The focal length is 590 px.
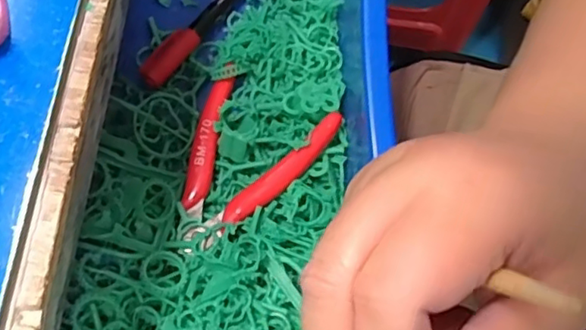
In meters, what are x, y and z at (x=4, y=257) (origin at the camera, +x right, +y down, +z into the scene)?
(-0.089, 0.028, 0.174)

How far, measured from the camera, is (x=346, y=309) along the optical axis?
0.149 metres

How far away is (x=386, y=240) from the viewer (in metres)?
0.145

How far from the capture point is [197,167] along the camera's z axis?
32.2 cm

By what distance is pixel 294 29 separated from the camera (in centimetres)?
35.5

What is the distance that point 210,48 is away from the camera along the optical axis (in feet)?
1.153

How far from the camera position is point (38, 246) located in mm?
180

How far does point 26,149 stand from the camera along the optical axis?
183 mm

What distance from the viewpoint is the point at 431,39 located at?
2.997 feet

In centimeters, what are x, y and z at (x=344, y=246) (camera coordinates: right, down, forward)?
(1.2, 2.1, 15.2)

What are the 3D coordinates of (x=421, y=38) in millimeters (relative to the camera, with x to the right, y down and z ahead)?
(187, -190, 911)

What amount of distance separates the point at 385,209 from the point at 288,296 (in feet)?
0.537

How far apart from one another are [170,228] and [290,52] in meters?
0.126

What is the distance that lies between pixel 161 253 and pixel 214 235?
0.097ft

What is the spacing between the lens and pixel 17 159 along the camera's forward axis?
181mm

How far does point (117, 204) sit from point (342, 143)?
5.06 inches
